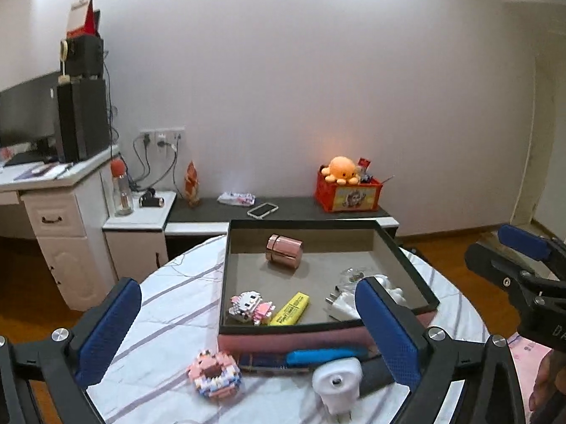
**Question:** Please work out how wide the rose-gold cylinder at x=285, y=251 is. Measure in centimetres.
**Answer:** roughly 5.7 centimetres

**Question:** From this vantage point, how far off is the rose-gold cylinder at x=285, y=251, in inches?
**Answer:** It's roughly 15.6 inches from the lens.

